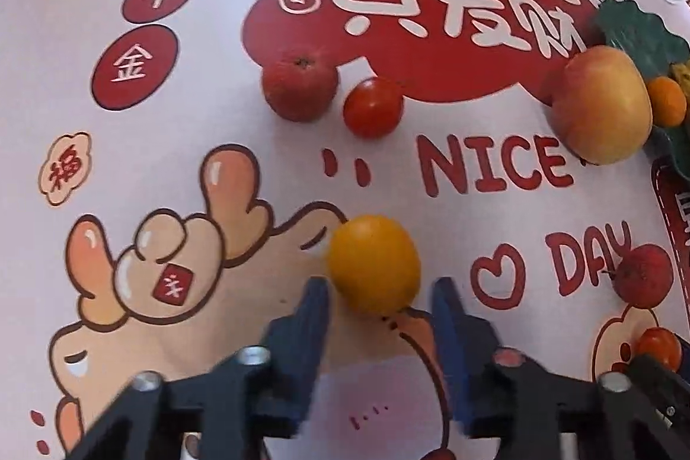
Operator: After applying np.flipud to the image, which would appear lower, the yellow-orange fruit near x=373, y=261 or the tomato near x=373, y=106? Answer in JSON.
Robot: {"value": "the tomato"}
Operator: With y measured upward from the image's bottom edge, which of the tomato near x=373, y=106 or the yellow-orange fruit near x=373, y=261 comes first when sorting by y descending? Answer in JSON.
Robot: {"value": "the tomato"}
